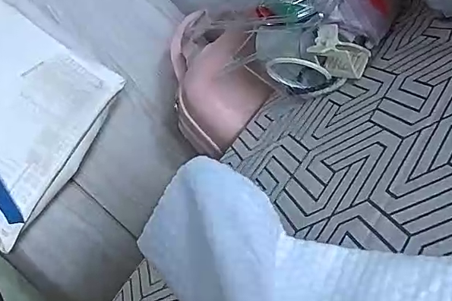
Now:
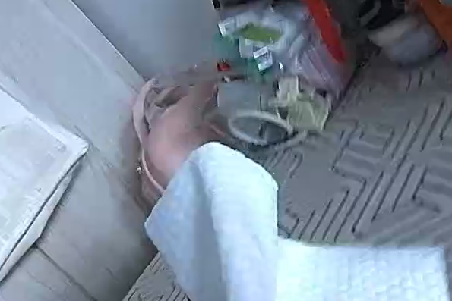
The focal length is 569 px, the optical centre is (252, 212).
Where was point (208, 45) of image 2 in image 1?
out of view
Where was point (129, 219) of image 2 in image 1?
[166, 155]
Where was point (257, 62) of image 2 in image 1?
[297, 9]
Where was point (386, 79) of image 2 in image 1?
[427, 30]
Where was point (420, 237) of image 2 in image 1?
out of view
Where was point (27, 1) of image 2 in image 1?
out of view
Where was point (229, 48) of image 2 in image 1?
out of view
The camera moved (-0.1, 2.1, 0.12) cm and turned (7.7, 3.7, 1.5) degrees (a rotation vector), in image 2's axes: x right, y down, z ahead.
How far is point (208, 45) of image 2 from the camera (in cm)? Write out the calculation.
Match in image 1: out of view, so can't triangulate
Depth ≈ 91.2 cm
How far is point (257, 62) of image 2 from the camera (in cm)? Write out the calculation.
Match in image 1: (297, 9)
Lens distortion: too large to triangulate
Depth ≈ 54.1 cm
